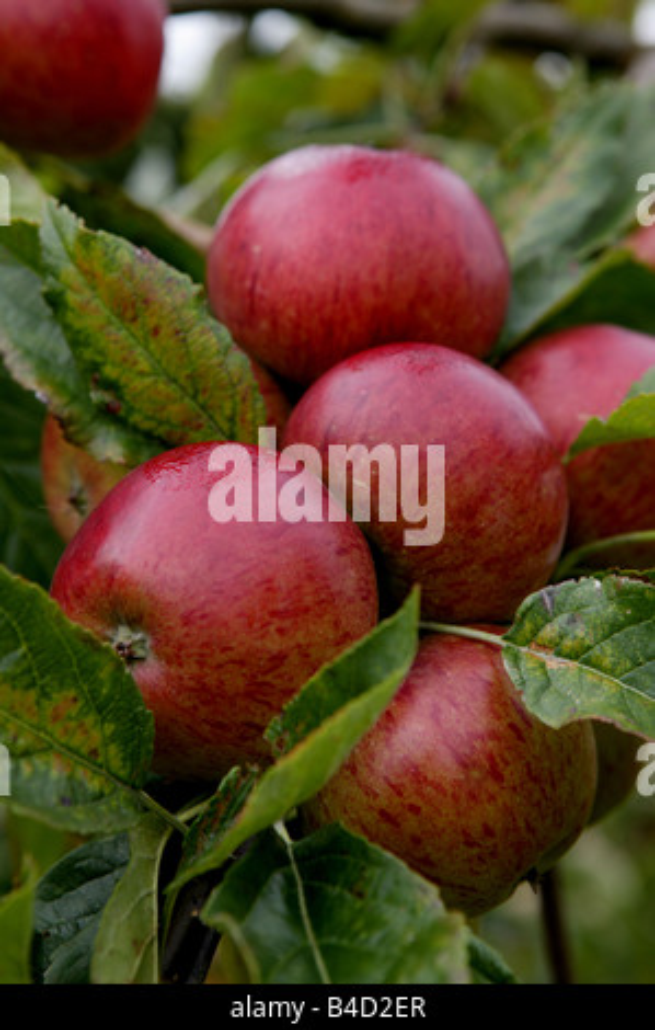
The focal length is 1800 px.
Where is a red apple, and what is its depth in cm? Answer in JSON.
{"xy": [215, 597], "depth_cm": 39.6}
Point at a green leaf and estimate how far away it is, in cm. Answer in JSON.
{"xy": [307, 741], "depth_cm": 35.3}
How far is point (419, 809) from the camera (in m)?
0.41
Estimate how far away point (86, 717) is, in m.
0.39
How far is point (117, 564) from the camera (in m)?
0.40
